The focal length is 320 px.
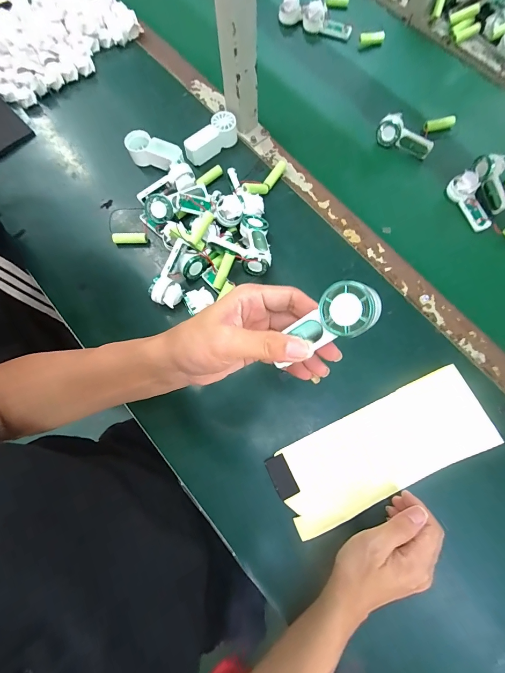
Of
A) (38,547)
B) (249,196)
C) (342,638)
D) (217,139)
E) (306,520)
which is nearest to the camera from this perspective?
(38,547)

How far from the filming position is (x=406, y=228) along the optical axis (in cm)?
58.0

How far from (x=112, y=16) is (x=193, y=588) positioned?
101.8 cm

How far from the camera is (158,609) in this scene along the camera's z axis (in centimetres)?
26.9

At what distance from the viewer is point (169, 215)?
49.3 centimetres

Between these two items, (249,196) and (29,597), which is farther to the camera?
(249,196)

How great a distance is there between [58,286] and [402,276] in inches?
20.58

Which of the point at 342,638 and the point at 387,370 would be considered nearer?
the point at 342,638

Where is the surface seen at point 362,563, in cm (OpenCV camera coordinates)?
(11.0, 22.6, 30.3)

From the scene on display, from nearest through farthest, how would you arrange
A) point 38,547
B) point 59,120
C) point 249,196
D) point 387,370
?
point 38,547
point 387,370
point 249,196
point 59,120

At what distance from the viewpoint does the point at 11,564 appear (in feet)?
0.702

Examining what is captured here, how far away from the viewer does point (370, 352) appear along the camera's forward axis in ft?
1.434

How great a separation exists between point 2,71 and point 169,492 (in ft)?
2.735

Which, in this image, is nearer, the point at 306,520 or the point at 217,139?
the point at 306,520

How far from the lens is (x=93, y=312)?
1.603 ft

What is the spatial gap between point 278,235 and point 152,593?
1.554 feet

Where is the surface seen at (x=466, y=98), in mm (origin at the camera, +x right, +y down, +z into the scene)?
(515, -568, 779)

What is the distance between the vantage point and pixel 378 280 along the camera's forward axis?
0.479 metres

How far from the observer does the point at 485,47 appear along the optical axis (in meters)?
0.616

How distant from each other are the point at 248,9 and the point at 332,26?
0.344 metres

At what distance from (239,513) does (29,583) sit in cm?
22.7

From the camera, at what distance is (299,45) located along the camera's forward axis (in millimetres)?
669

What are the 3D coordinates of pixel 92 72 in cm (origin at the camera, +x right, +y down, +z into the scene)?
(-31.1, -51.1, 65.4)
